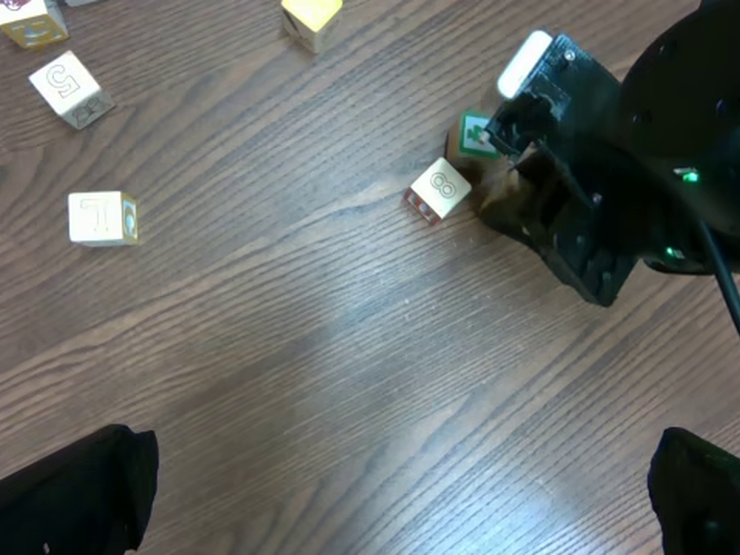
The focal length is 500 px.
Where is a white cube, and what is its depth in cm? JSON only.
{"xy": [65, 84], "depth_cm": 30.1}
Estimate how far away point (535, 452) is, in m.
0.361
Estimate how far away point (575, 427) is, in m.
0.366
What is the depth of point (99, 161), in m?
0.332
